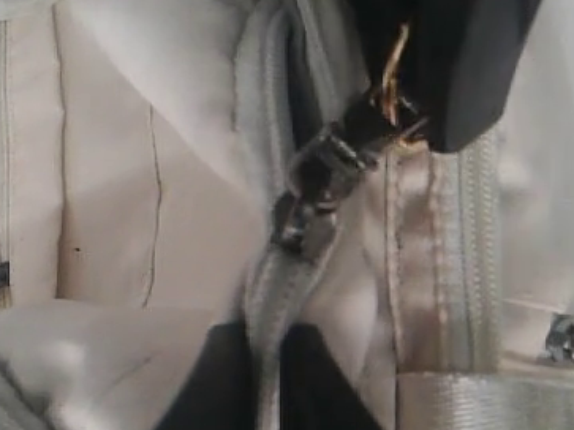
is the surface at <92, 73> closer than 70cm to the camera Yes.
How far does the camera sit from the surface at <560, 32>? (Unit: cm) 27.4cm.
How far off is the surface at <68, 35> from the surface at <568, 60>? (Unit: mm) 247mm.
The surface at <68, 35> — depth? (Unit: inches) 15.6in.
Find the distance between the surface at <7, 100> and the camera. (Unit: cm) 39.9cm.
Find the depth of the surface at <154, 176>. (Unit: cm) 35.0cm.
